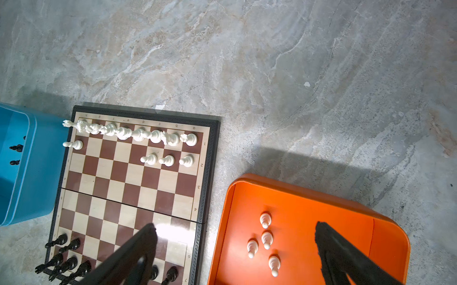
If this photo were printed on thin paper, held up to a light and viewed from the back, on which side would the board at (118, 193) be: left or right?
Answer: Right
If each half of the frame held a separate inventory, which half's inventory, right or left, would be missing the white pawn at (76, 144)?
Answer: Right
